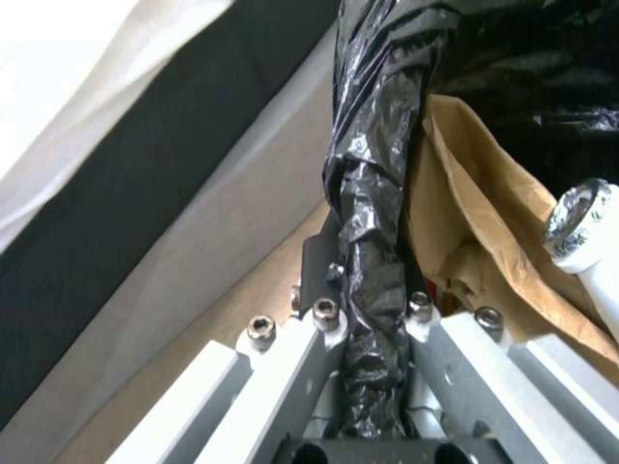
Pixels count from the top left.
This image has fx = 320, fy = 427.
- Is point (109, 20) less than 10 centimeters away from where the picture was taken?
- no
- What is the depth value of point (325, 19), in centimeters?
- Somewhere near 46.7 centimeters.
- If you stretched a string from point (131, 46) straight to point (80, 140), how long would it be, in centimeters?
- I'd say 8.4 centimeters.
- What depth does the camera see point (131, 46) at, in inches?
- Maybe 11.6 inches.
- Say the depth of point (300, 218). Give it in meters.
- About 0.560 meters.
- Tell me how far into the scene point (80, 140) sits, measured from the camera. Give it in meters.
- Depth: 0.297 meters.
